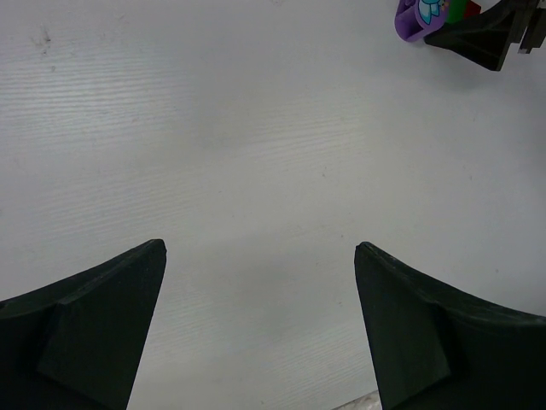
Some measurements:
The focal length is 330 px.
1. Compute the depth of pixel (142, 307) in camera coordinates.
Estimated at 12.4 centimeters.
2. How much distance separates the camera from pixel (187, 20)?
That's 28.6 centimeters.
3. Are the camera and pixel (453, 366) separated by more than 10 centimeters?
No
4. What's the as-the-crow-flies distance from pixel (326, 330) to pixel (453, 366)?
It comes to 30.8 centimeters.
